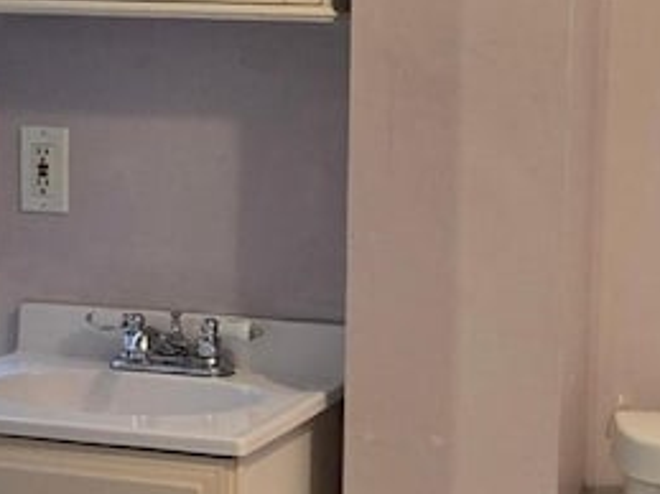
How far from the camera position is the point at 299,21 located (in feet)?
8.65

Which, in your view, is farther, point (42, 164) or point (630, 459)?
point (42, 164)

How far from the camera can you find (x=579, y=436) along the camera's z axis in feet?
8.23

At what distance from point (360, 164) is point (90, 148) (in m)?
0.53

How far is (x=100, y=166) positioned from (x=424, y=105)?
1.94 feet

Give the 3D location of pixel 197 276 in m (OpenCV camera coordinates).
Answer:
(-0.18, 0.04, 2.76)

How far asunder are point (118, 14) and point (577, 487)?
2.71 feet

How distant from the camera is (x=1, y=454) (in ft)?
7.74

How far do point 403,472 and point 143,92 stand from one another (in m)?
0.67

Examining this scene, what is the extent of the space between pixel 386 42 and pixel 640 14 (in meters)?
0.36

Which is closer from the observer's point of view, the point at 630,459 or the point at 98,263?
the point at 630,459

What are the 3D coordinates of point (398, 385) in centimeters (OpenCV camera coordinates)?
(8, 16, 242)

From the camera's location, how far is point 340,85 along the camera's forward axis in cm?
267

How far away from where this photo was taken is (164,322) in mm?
2755

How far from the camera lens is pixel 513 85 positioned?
7.68 ft

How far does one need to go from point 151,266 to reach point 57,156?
20 centimetres

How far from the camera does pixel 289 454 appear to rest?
2.45m

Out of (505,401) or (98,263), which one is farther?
(98,263)

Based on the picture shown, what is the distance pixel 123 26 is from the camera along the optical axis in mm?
2765

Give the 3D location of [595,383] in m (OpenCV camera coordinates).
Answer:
(0.33, 0.17, 2.59)

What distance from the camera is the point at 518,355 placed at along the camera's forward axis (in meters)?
2.37
